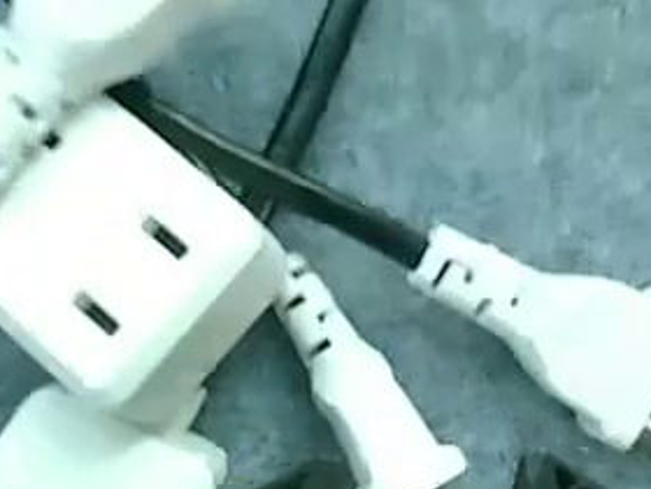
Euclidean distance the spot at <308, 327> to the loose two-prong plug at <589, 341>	4 centimetres
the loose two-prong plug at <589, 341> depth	16 centimetres
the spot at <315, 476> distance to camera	12 centimetres
